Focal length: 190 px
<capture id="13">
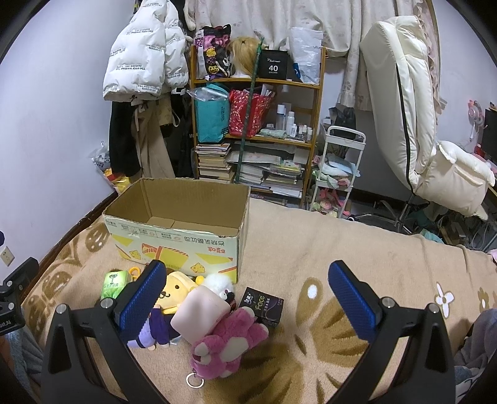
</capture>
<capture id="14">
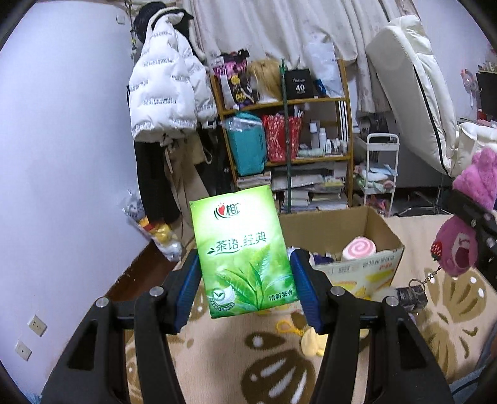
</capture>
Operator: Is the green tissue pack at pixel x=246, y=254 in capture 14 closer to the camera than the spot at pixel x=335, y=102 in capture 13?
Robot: Yes.
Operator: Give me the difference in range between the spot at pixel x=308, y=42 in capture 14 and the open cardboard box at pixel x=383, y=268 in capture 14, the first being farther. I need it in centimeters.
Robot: ~51.4 cm.
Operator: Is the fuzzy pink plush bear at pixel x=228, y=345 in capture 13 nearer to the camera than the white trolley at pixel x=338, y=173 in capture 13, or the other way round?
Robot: The fuzzy pink plush bear.
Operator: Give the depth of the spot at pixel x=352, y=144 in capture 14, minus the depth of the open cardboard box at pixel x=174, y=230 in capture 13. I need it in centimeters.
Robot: 69.6 cm.
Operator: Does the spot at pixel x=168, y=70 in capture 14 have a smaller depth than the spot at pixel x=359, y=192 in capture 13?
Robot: Yes.
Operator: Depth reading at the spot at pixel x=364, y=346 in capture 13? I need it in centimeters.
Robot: ~20.3 cm.
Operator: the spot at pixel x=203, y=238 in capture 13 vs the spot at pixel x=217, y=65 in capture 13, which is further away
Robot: The spot at pixel x=217, y=65 in capture 13.
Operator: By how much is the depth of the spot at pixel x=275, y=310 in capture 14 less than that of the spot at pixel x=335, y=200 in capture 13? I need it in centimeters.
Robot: 90.8 cm.
